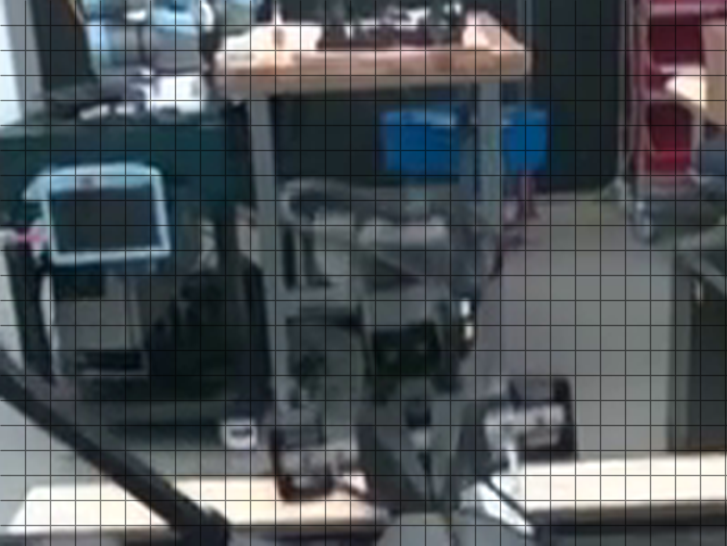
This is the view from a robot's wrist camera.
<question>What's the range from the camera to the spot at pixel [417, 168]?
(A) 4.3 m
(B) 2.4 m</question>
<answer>A</answer>
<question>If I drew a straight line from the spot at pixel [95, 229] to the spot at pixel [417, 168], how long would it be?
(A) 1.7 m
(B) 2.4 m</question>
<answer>A</answer>
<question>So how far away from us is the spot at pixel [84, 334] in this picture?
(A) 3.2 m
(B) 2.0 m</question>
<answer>A</answer>
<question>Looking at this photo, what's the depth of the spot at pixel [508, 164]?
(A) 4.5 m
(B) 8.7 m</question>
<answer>A</answer>
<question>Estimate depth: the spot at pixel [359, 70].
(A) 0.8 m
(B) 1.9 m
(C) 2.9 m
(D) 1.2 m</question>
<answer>C</answer>
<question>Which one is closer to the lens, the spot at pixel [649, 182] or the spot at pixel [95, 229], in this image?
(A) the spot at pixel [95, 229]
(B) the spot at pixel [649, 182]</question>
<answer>A</answer>
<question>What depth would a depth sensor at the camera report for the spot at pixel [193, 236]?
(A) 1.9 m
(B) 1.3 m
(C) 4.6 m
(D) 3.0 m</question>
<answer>D</answer>
